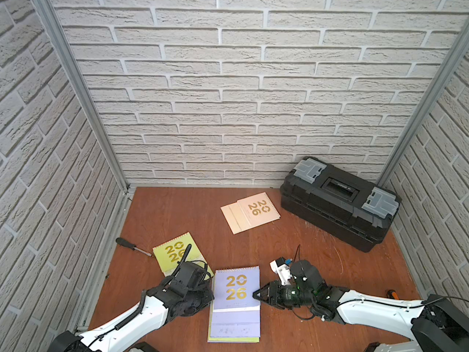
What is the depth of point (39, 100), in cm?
72.7
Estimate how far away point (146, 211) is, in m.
1.145
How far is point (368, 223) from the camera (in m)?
0.910
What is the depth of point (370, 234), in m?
0.929
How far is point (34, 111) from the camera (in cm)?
71.1
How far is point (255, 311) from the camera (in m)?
0.809
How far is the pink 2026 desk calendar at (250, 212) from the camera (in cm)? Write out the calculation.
Actual size ≈ 21.5 cm
Endpoints: (227, 220), (273, 203)
Size in the image = √((273 - 227)² + (220 - 203)²) = 49 px
Focal length ≈ 270 px
Distance = focal length · actual size / size in the image = 270 · 21.5 / 49 = 118.5 cm
